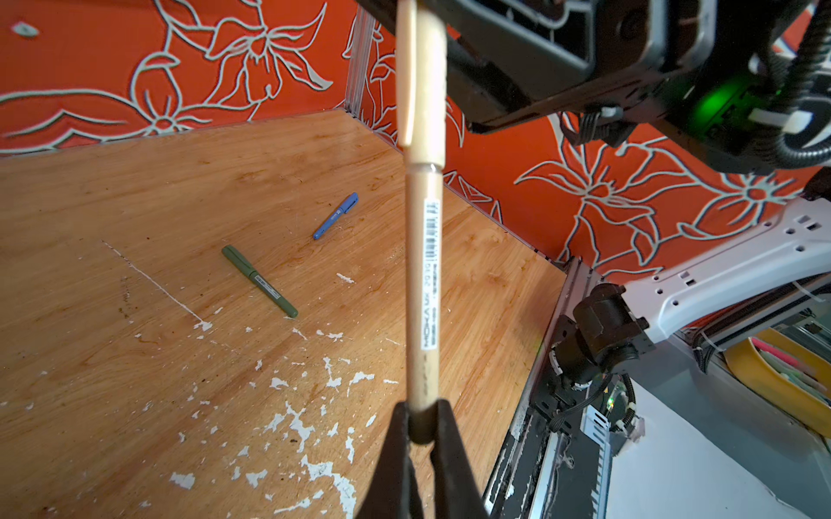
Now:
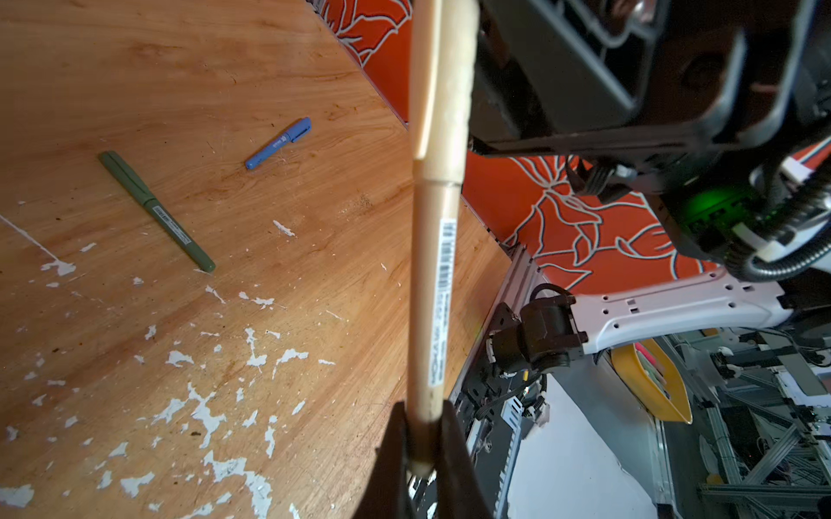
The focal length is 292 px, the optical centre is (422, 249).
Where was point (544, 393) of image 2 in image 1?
[634, 405]
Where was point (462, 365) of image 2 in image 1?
[526, 379]
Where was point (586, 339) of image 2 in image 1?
[646, 324]
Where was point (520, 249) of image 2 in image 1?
[575, 262]
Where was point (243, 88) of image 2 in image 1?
[307, 184]
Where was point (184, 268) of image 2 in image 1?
[277, 317]
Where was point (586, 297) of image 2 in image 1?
[635, 283]
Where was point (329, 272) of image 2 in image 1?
[384, 307]
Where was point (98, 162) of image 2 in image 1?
[222, 254]
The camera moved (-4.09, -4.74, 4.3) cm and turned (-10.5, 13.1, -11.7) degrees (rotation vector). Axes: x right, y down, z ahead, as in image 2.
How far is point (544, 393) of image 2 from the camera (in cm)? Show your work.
Same point in image 1: (634, 405)
Lens distortion: small, but non-square pixels can throw off triangulation
Depth by eye ~ 49.6 cm
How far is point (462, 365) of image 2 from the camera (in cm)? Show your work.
Same point in image 1: (526, 379)
Lens distortion: small
Corrected for the turn = (526, 379) rotated by (10.5, -13.1, 11.7) degrees = (431, 325)
Shift in y = 325 - 365 = -40 px
Pixels from centre = 325 - 249 = 76 px
Depth = (focal length * move down - pixels from centre * move ahead) / shift = (292 * (-4.74) - 76 * 4.3) / (-40) = (-1384.08 - 326.8) / (-40) = -1710.88 / (-40) = 42.8 cm
